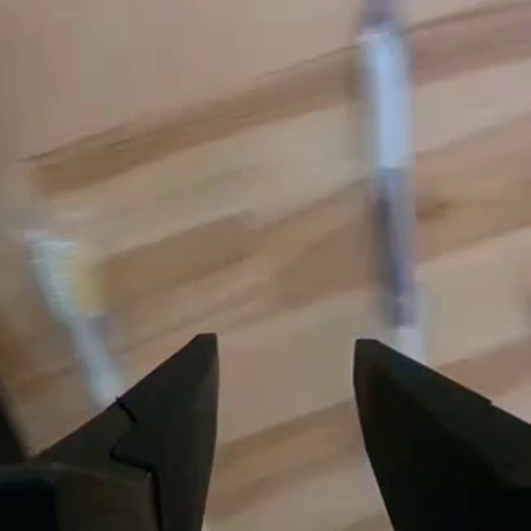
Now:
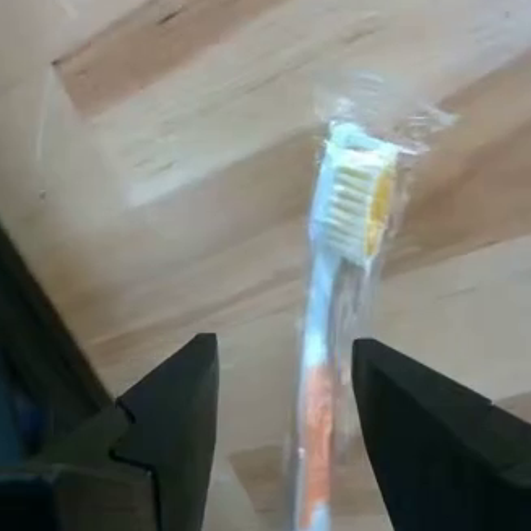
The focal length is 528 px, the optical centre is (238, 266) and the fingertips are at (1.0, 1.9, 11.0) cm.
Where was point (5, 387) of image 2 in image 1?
out of view
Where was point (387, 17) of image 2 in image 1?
[256, 164]
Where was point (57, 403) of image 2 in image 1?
out of view
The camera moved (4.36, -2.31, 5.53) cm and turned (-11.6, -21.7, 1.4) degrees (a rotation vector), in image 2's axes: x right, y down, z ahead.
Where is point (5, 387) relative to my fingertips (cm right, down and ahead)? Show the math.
Match in image 1: out of view, so can't triangulate
Estimated depth: about 15.1 cm
Right of the camera = (x - centre x) * depth / focal length = (5 - 238) * 15.1 / 528 = -6.7 cm
Down from the camera = (y - centre y) * depth / focal length = (387 - 266) * 15.1 / 528 = 3.5 cm
From the fingertips = (right, down, depth) - fingertips = (-6.7, 3.5, 15.1) - (1.0, 1.9, 11.0) = (-7.7, 1.6, 4.1) cm
If I closed now, would that point be between the fingertips? no
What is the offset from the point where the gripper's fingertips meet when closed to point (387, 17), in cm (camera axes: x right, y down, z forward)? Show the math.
Match in image 1: (256, 164)
Lens distortion: small
Corrected for the turn = (256, 164) rotated by (11.6, 21.7, -1.4) degrees = (474, 27)
Shift in x = 474 - 387 = 87 px
Pixels from centre = 474 - 238 = 236 px
Depth = (focal length * move right - pixels from centre * move ahead) / shift = (528 * 4.36 - 236 * 5.53) / 87 = (2302.08 - 1305.08) / 87 = 997 / 87 = 11.5 cm
Right of the camera = (x - centre x) * depth / focal length = (387 - 238) * 11.5 / 528 = 3.2 cm
Down from the camera = (y - centre y) * depth / focal length = (17 - 266) * 11.5 / 528 = -5.4 cm
From the fingertips = (right, down, depth) - fingertips = (3.2, -5.4, 11.5) - (1.0, 1.9, 11.0) = (2.2, -7.3, 0.5) cm
If I closed now, would that point be between the fingertips? no
